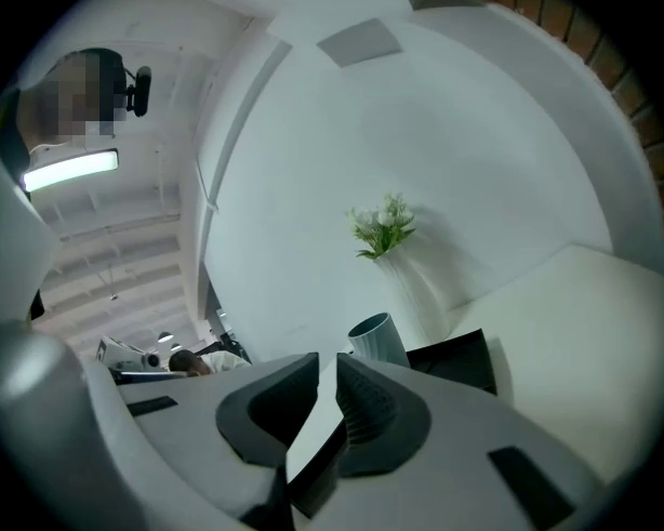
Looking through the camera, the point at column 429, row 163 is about 34.6 cm away.
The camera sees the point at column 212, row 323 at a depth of 381.1 cm.
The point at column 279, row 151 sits 63.2 cm from the camera.
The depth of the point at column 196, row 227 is 151.2 cm.
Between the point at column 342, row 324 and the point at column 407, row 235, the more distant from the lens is the point at column 342, row 324.
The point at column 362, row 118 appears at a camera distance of 40.5 cm.
